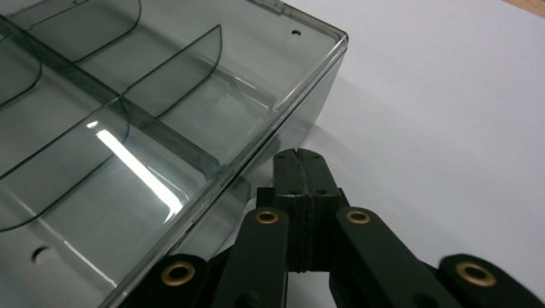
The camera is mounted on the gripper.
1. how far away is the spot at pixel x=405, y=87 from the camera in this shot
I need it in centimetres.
16.1 cm
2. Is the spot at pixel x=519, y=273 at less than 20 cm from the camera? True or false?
True
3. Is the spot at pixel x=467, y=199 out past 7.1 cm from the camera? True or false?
True
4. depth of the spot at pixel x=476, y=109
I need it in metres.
0.157 m
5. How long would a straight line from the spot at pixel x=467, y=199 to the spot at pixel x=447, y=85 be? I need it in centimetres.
7.6 cm
